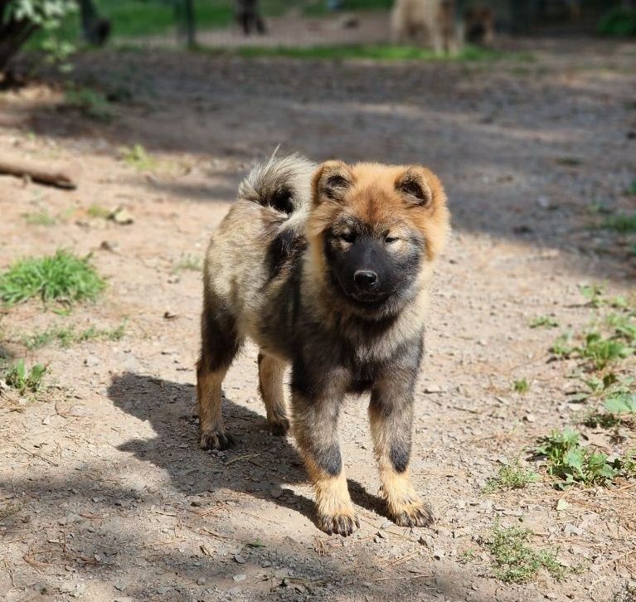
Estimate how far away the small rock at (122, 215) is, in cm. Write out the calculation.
Edge pixels: (107, 217), (133, 217)
Physical size ≈ 23.2 cm
Size in pixels = 133 - 107 = 26 px
Focal length ≈ 890 px
Depth = focal length * physical size / size in pixels = 890 * 23.2 / 26 = 794.2 cm
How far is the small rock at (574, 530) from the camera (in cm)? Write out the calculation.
Edge pixels: (563, 530), (583, 530)
Physical size ≈ 9.9 cm
Size in pixels = 583 - 563 = 20 px
Depth = focal length * physical size / size in pixels = 890 * 9.9 / 20 = 440.6 cm
